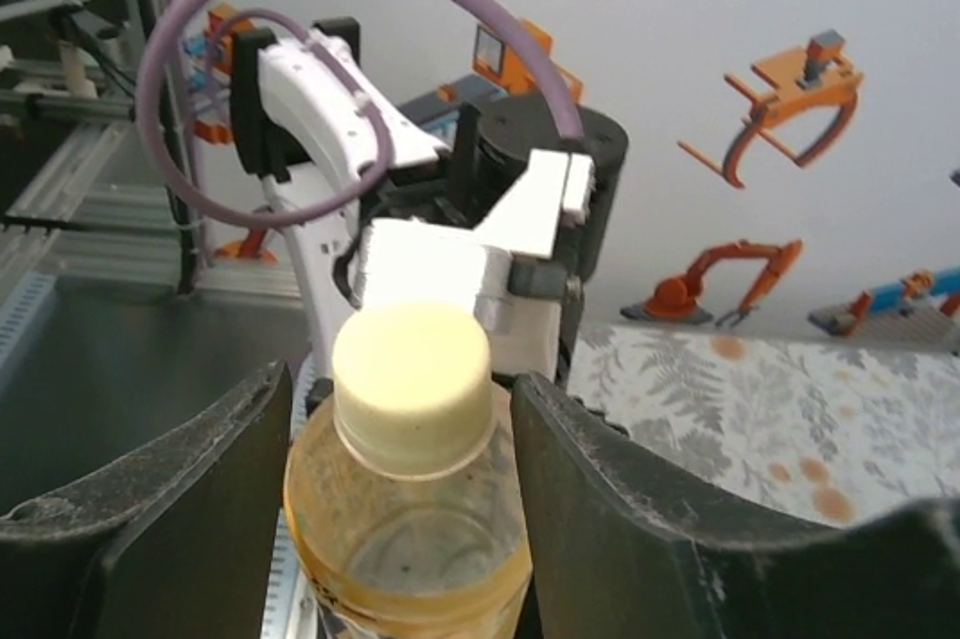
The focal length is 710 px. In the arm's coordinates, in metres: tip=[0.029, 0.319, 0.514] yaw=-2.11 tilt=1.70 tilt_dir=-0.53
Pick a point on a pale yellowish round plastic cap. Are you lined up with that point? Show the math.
Pale yellowish round plastic cap: pixel (415, 417)
Where the gripper would land if lowered vertically: (400, 384)
Gap right in the image ≈ 0.002 m
Gap up in the image ≈ -0.025 m
Image right, in the arm's axes = (cos(yaw), sin(yaw)) = (cos(-2.11), sin(-2.11)) = (-0.513, -0.858)
Image up, in the arm's axes = (-sin(yaw), cos(yaw)) = (0.858, -0.513)
Move = gap right × image right + gap up × image up = 0.002 × (-0.513, -0.858) + (-0.025) × (0.858, -0.513) = (-0.022, 0.011) m
Goal = tip + move = (0.029, 0.319) + (-0.022, 0.011) = (0.007, 0.330) m
Length of the move = √((-0.022)² + 0.011²) = 0.025 m
Lined up (within 0.02 m)? 0.025 ≥ 0.02, so no
